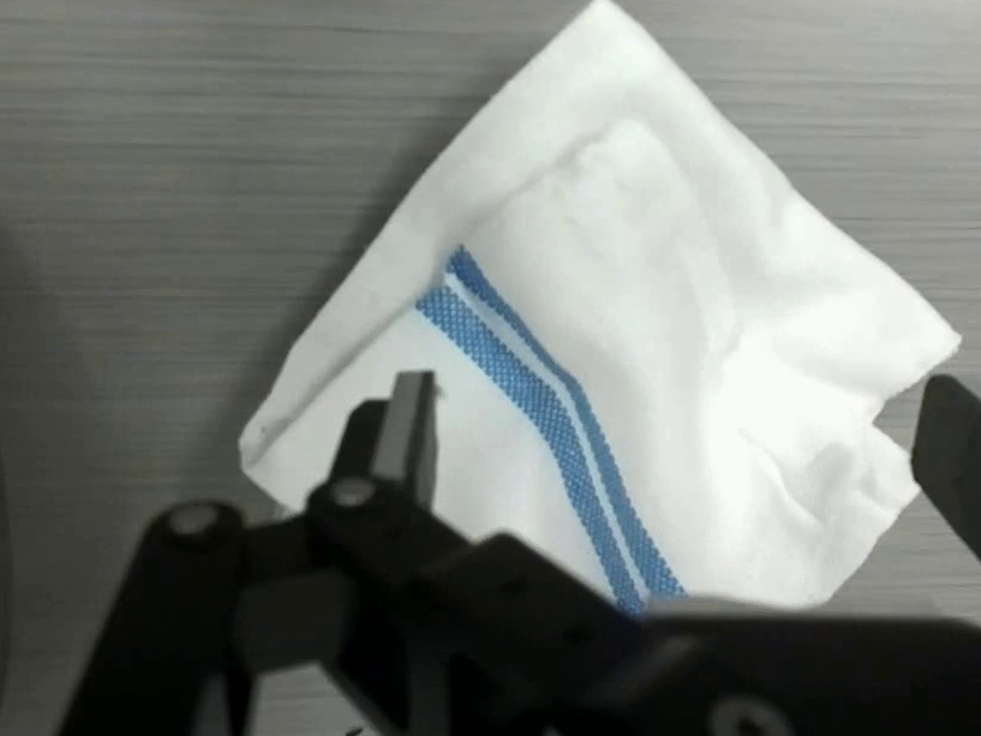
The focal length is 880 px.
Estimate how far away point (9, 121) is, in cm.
23.7
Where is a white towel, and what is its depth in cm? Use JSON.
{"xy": [669, 337], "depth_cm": 23.5}
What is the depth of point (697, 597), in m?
0.24
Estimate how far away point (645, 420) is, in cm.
23.8
